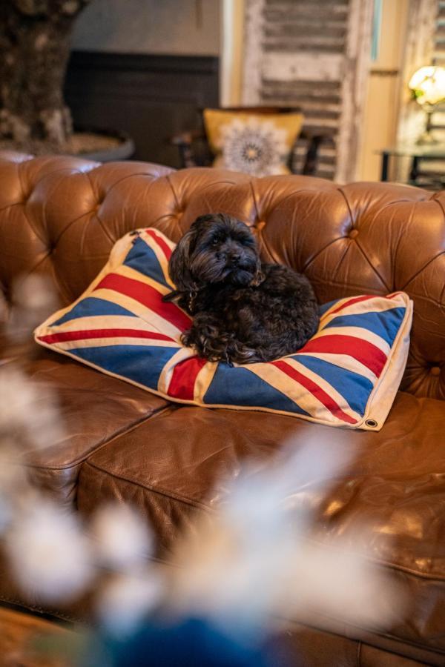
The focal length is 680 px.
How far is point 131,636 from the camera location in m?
1.42

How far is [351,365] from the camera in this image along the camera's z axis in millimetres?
1552

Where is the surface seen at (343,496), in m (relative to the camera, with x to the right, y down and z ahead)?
(0.22, 0.30, 1.25)

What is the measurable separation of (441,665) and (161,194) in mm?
1463

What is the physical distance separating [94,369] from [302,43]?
3.01 metres

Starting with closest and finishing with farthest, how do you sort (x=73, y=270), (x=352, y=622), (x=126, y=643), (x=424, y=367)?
(x=352, y=622) < (x=126, y=643) < (x=424, y=367) < (x=73, y=270)

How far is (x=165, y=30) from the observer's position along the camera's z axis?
4.28m

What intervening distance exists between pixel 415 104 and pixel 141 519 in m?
3.47

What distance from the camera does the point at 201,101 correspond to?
4352mm

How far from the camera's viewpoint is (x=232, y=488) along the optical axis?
1.29m

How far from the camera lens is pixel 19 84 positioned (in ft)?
12.7

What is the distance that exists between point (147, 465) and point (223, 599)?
0.30 meters

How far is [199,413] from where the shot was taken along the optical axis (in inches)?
61.8

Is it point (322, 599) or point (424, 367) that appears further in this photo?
point (424, 367)

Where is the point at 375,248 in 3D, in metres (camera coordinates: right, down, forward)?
(0.40, -0.22, 1.75)

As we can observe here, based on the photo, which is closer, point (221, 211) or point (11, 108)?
point (221, 211)

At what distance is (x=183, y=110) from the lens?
4.41 metres

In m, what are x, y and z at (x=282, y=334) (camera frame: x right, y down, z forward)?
(0.15, 0.00, 1.69)

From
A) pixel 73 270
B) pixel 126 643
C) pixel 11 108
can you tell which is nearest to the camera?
pixel 126 643

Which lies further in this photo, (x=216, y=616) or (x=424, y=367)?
(x=424, y=367)

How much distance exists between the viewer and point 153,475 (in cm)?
135

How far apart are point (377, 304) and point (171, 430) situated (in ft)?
1.98

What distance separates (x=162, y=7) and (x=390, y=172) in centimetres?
177
